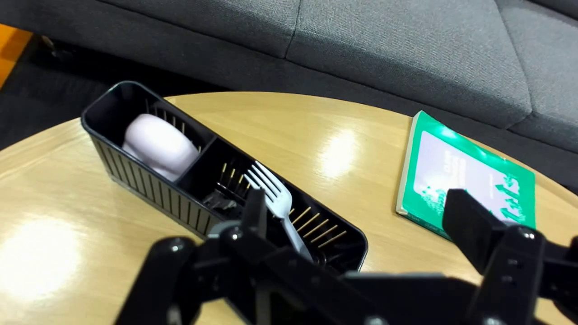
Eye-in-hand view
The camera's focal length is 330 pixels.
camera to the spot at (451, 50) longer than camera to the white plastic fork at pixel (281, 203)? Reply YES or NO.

YES

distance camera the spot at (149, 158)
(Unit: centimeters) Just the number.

31.3

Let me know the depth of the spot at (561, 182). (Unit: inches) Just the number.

48.6

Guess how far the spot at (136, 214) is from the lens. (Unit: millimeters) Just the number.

361

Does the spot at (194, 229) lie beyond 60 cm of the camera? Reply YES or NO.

NO

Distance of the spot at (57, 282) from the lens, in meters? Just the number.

0.310

